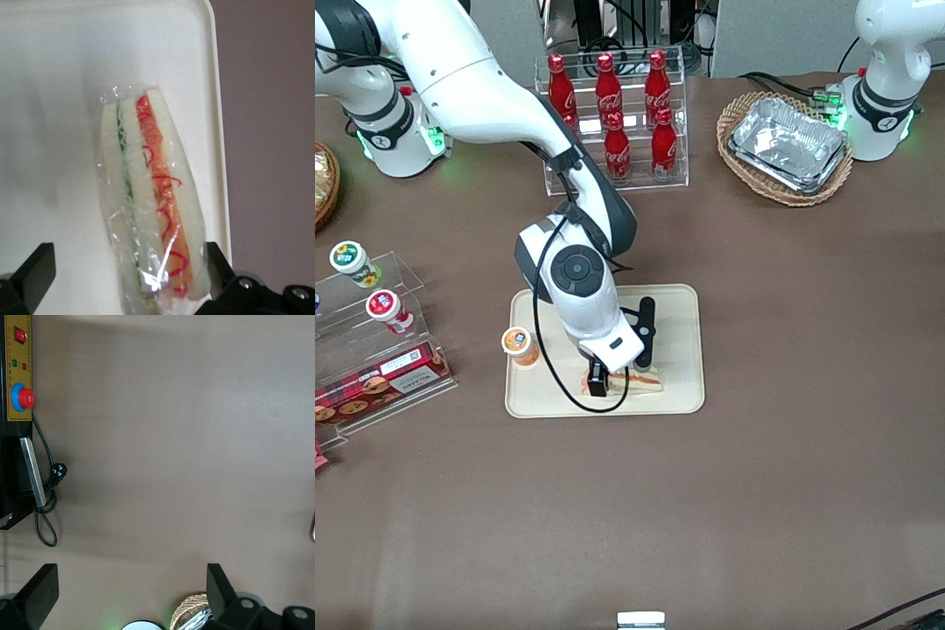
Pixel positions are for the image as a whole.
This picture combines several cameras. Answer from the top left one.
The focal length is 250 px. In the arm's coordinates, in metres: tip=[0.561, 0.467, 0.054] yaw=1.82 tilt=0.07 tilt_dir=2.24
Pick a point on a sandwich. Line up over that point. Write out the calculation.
Sandwich: pixel (151, 203)
Where the gripper would land: (131, 245)
Error right in the image ≈ 0.012 m
Error up in the image ≈ 0.030 m
Image right, in the arm's axes = (cos(yaw), sin(yaw)) = (cos(1.82), sin(1.82)) = (-0.247, 0.969)
Image up, in the arm's axes = (-sin(yaw), cos(yaw)) = (-0.969, -0.247)
Move = error right * image right + error up * image up = 0.012 * (-0.247, 0.969) + 0.030 * (-0.969, -0.247) = (-0.032, 0.004) m
Goal = tip + move = (0.561, 0.467) + (-0.032, 0.004) = (0.529, 0.471) m
Distance to move = sqrt((-0.032)^2 + 0.004^2) = 0.032 m
Lined up to begin with (within 0.02 m)? 0.032 >= 0.02, so no
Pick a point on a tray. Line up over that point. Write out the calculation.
Tray: pixel (33, 131)
Where the gripper would land: (131, 245)
Error right in the image ≈ -0.076 m
Error up in the image ≈ 0.071 m
Image right, in the arm's axes = (cos(yaw), sin(yaw)) = (cos(1.82), sin(1.82)) = (-0.247, 0.969)
Image up, in the arm's axes = (-sin(yaw), cos(yaw)) = (-0.969, -0.247)
Move = error right * image right + error up * image up = -0.076 * (-0.247, 0.969) + 0.071 * (-0.969, -0.247) = (-0.050, -0.091) m
Goal = tip + move = (0.561, 0.467) + (-0.050, -0.091) = (0.511, 0.376) m
Distance to move = sqrt((-0.050)^2 + (-0.091)^2) = 0.104 m
Lined up to begin with (within 0.02 m)? 0.104 >= 0.02, so no
